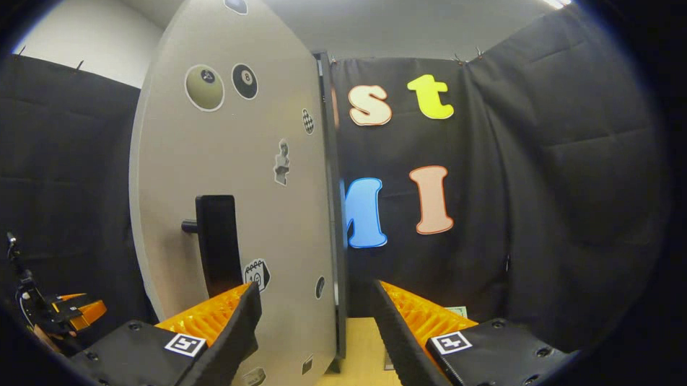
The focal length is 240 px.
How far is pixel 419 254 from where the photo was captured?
892 mm

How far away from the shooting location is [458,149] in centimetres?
85.4

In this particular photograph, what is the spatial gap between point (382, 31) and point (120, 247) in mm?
2220

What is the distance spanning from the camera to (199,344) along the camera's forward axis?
5.6 centimetres

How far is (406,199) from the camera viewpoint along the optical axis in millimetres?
904

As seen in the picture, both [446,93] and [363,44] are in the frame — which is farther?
[363,44]

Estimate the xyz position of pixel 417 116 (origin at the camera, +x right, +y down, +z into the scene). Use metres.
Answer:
(0.321, -0.361, 0.893)

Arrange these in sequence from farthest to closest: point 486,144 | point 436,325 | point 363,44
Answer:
point 363,44
point 486,144
point 436,325

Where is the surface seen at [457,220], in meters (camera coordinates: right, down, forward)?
(0.468, 0.127, 0.858)

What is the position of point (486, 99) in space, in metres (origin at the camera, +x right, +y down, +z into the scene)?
(0.642, -0.445, 0.788)

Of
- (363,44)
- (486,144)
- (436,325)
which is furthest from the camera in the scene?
(363,44)

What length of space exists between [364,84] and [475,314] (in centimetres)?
131.4

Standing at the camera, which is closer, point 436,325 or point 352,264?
point 436,325

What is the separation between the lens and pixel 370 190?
93.6 cm

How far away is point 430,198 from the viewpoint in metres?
0.883

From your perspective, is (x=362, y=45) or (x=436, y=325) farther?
(x=362, y=45)

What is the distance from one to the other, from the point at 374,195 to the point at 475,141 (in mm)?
505

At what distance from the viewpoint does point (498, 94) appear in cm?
72.0

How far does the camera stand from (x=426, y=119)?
885 millimetres

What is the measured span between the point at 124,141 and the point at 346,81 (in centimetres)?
130.6

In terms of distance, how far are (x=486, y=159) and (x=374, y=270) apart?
0.708m

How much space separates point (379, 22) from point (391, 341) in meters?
1.830

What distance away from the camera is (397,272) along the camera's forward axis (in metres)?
0.910
